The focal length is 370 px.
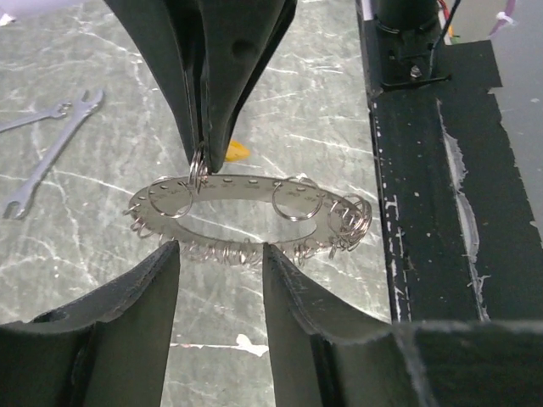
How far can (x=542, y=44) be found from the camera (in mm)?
400

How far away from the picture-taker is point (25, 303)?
0.396 meters

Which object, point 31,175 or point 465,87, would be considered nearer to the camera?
point 465,87

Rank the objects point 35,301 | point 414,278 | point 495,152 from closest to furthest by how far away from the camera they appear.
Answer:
point 414,278, point 495,152, point 35,301

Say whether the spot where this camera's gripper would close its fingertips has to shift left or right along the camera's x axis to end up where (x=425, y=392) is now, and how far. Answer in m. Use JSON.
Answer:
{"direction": "right", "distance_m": 0.034}

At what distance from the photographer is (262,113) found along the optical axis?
0.443m

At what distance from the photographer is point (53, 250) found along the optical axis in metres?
0.421

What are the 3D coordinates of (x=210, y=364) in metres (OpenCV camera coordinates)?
(-0.056, 0.147, 0.328)

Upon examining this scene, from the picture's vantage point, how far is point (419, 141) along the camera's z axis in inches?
15.00

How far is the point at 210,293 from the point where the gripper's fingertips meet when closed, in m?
0.225

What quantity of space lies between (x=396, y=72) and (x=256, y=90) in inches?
6.36

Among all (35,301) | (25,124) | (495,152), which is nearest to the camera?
(495,152)

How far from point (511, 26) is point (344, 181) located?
250 mm

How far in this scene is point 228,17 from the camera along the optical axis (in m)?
0.090

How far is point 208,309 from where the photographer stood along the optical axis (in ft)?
1.151

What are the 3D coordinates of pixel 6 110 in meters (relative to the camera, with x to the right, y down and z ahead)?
(-0.440, -0.155, 0.564)

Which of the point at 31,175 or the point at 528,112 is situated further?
the point at 31,175

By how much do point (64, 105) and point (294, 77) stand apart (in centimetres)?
35.5

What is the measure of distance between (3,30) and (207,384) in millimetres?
792

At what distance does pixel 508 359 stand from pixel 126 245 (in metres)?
0.414

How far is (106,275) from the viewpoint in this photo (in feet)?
1.282

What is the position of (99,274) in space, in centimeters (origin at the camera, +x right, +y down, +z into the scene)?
(-19.3, 8.0, 39.3)

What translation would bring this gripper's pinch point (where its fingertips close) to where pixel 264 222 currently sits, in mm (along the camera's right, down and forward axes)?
(12, 1, 231)

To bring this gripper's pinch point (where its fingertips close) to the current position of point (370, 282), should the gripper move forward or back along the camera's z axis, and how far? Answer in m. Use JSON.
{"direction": "forward", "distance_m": 0.186}

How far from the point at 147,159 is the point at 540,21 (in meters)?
0.462

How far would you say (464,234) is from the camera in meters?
0.332

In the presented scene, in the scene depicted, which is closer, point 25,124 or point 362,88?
point 362,88
